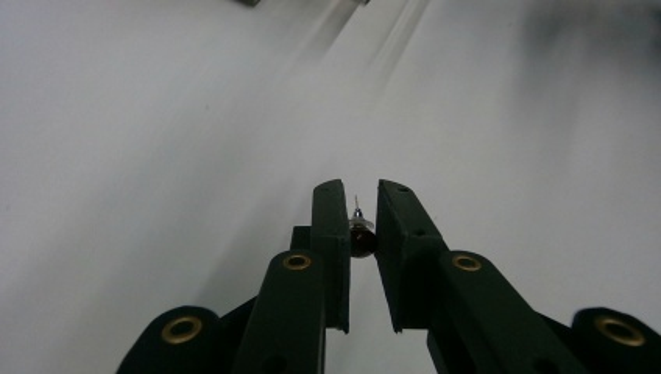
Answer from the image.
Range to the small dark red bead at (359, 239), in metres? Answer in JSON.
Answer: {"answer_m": 0.098}
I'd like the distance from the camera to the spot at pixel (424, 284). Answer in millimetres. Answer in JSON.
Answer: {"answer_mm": 77}
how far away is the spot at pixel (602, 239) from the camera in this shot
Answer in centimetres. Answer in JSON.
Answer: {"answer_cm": 18.0}
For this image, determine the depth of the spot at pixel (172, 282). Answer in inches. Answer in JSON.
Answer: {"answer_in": 5.5}
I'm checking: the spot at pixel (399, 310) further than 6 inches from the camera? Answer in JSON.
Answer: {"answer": false}
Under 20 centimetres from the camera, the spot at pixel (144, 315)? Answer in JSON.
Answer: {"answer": true}
